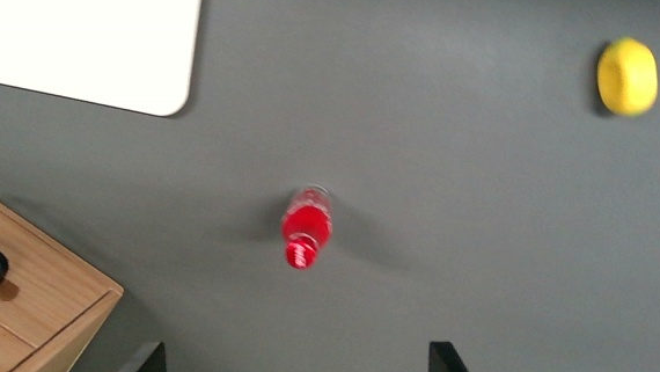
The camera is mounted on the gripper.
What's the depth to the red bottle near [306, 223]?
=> 17.6 inches
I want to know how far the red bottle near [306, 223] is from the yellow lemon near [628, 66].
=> 15.9 inches
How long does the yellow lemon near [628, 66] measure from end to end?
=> 3.5 inches
